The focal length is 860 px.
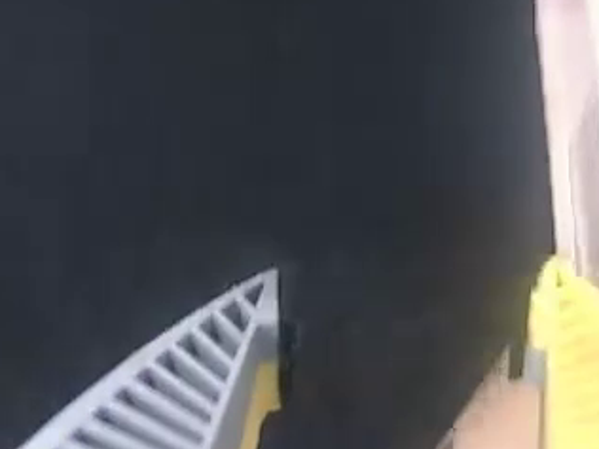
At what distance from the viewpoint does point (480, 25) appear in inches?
12.15

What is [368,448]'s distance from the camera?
261 mm

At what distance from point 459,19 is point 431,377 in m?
0.131

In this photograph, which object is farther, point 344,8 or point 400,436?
point 344,8

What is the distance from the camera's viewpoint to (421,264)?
0.910 feet

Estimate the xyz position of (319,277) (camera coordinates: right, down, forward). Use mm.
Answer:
(6, 17, 279)

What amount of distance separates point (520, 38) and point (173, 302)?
0.503ft

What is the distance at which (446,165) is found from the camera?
0.290 metres

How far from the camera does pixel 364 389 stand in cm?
26.5

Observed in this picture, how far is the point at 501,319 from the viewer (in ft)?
0.896

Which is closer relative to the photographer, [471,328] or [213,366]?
[213,366]

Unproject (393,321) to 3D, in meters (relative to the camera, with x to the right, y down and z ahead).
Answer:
(0.029, 0.030, 0.272)

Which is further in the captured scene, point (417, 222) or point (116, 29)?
point (116, 29)

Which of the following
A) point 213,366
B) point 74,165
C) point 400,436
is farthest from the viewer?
point 74,165

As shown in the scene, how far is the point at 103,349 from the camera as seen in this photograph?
0.280 m

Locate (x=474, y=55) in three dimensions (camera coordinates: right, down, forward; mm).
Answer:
(63, -61, 304)

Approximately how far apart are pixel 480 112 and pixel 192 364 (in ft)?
0.694

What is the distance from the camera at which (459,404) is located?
265 mm

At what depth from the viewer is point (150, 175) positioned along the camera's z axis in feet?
0.985

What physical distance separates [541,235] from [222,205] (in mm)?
107

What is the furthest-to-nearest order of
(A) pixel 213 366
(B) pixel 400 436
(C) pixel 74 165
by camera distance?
(C) pixel 74 165 → (B) pixel 400 436 → (A) pixel 213 366

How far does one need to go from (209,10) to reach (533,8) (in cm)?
12.2

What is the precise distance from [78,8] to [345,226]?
0.138 meters
